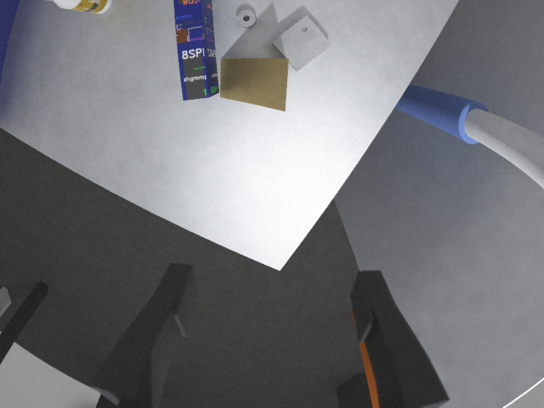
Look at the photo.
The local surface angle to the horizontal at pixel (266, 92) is 51°.
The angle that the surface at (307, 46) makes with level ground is 0°.
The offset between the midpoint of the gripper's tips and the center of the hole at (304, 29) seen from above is 16 centimeters.
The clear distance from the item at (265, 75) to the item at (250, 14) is 5 centimeters.
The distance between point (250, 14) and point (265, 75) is 13 centimeters.
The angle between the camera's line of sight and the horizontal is 62°.
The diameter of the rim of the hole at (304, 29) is 1 centimeter.
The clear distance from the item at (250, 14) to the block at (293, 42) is 4 centimeters.
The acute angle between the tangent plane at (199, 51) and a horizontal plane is 1°.
